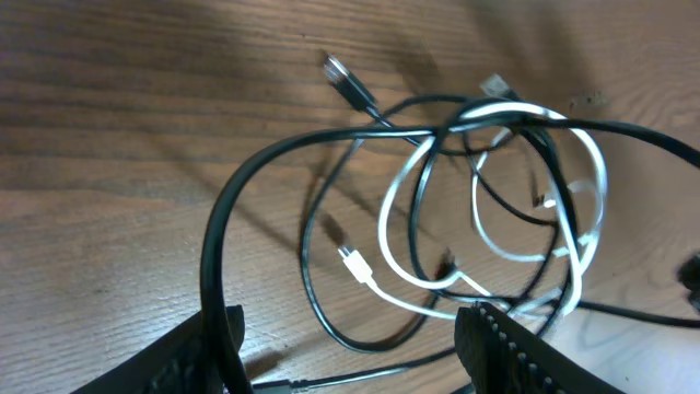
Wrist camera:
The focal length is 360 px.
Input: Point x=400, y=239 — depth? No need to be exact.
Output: 26 cm
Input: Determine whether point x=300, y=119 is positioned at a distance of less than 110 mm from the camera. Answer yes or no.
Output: No
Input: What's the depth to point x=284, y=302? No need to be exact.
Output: 21 cm
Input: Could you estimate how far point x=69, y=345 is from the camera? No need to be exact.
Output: 16 cm
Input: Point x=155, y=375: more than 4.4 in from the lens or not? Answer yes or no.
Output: No
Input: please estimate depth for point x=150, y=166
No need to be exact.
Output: 18 cm
